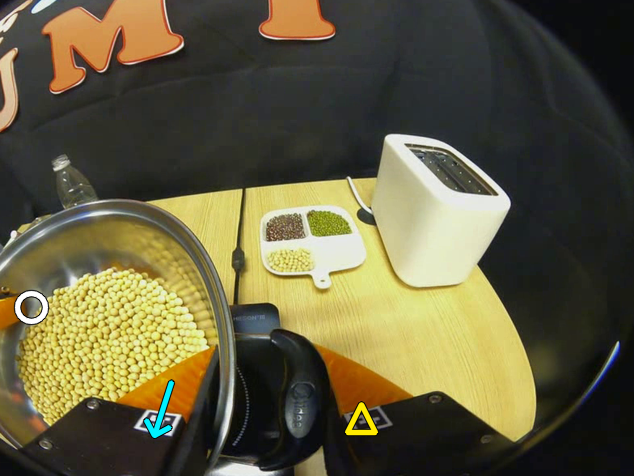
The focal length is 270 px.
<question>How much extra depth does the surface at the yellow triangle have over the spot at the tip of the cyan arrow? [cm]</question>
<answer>2.2 centimetres.</answer>
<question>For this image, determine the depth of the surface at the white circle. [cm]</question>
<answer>13.4 centimetres.</answer>
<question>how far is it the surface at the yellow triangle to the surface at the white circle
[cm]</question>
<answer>29.8 centimetres.</answer>
